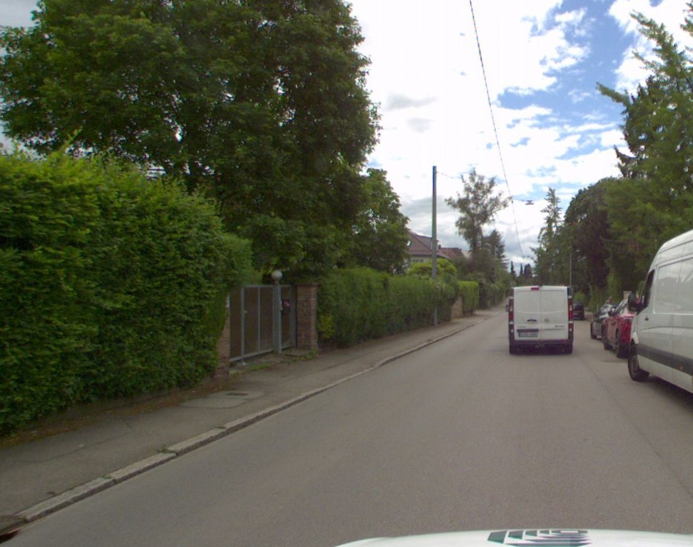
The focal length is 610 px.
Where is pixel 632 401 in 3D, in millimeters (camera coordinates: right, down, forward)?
(4118, 1845, 8114)

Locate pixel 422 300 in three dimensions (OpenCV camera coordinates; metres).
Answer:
(3.90, 1.33, 30.27)

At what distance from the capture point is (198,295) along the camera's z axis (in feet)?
36.5

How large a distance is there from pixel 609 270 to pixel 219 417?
141 ft

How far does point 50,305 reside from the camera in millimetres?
8092

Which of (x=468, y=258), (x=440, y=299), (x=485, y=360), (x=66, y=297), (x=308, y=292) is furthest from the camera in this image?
(x=468, y=258)

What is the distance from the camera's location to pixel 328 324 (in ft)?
57.0

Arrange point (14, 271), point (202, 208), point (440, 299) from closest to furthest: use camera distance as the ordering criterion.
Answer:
point (14, 271), point (202, 208), point (440, 299)

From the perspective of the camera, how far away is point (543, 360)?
14.6m

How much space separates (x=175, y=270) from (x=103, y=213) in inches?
64.7

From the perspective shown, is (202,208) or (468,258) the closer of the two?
(202,208)

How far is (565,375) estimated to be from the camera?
37.2 feet

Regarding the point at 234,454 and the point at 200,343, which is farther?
the point at 200,343

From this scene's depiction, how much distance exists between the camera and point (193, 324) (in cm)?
1113

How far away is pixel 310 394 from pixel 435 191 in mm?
25769

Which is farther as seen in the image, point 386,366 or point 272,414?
point 386,366

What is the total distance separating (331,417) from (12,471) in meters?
3.43

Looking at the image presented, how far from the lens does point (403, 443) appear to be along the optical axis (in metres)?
6.73

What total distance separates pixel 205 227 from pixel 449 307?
3054 cm

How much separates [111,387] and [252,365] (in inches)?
183

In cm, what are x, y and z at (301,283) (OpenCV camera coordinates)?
(-95, 28, 1692)

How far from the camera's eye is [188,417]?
8.94 meters

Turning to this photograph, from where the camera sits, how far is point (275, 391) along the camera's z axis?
36.8ft
